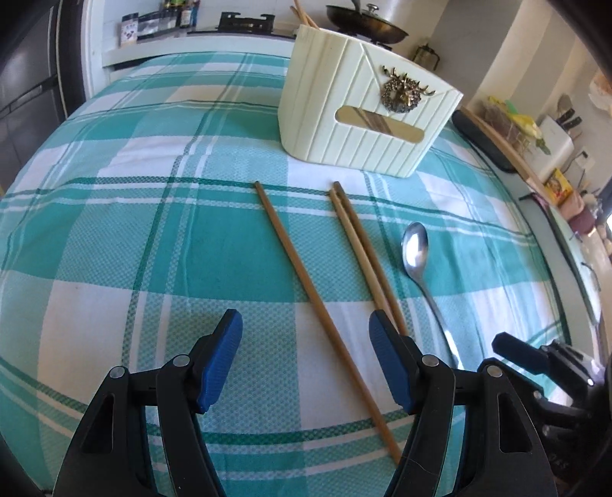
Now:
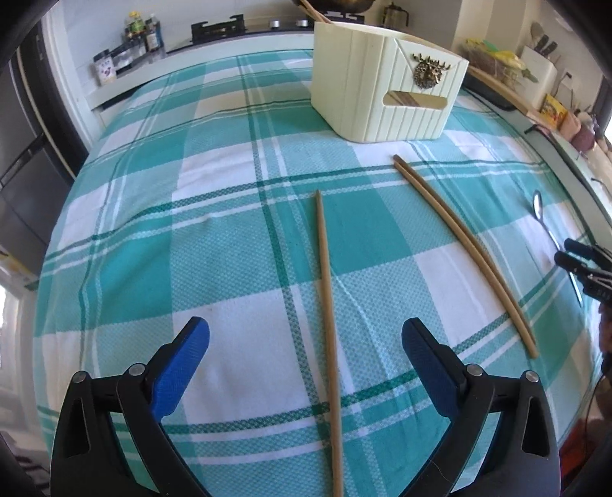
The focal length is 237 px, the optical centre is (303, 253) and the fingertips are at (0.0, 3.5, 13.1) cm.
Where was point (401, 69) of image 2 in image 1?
[365, 82]
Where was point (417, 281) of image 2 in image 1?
[284, 336]
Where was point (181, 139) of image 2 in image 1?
[138, 119]
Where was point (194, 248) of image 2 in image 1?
[90, 226]
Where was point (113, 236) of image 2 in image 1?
[49, 195]
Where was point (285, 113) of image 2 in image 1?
[244, 115]
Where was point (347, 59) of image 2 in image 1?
[305, 61]
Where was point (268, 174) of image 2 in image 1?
[183, 172]
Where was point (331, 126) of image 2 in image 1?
[281, 137]
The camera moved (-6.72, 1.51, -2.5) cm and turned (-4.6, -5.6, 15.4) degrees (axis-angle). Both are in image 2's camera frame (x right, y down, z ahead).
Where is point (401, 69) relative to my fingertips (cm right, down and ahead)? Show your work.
Match in image 1: (365, 82)
Lens distortion: too large to triangulate
Depth ≈ 15.5 cm
Right of the camera ≈ 9.0 cm
Down from the camera ≈ -16.9 cm
Offset = (right, down, depth) - fingertips = (9.0, -16.9, 15.5) - (0.0, 3.5, 13.1) = (9.0, -20.4, 2.4) cm
Would closing now pinch that exact spot? no
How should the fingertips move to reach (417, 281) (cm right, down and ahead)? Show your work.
Match in image 1: (284, 336)
Lens distortion: too large to triangulate
Depth ≈ 15.3 cm
Right of the camera ≈ 8.0 cm
Down from the camera ≈ 2.0 cm
Offset = (right, down, depth) - fingertips = (8.0, 2.0, 15.3) - (0.0, 3.5, 13.1) = (8.0, -1.5, 2.2) cm
Would closing now pinch that exact spot? no
